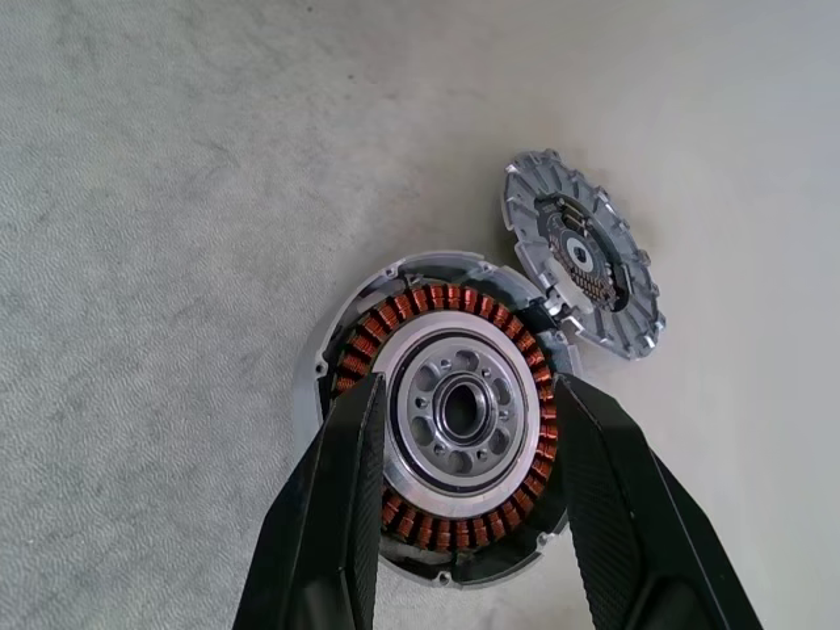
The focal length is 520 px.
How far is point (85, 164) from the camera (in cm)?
13.6
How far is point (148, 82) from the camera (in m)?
0.149
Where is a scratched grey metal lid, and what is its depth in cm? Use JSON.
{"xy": [579, 250], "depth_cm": 20.1}
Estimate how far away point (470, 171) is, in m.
0.201
